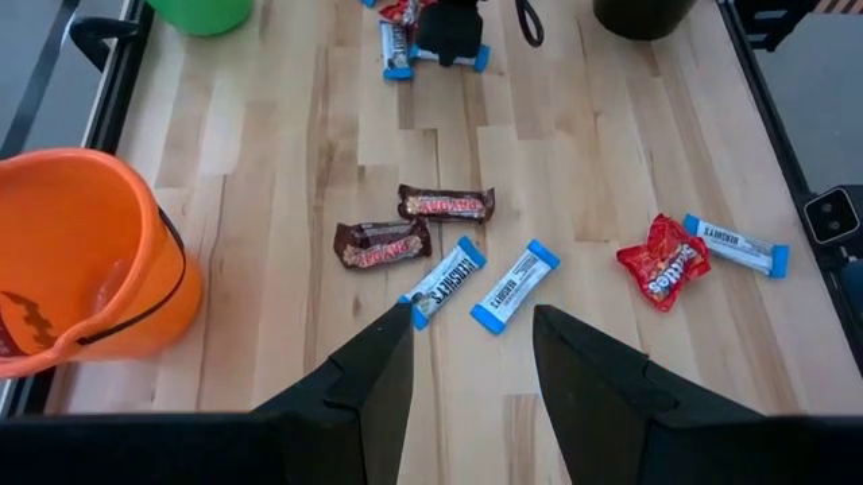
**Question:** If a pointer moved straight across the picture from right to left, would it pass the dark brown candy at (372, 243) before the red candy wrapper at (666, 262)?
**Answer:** no

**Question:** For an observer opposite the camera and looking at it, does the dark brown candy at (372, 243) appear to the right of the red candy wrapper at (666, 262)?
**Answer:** yes

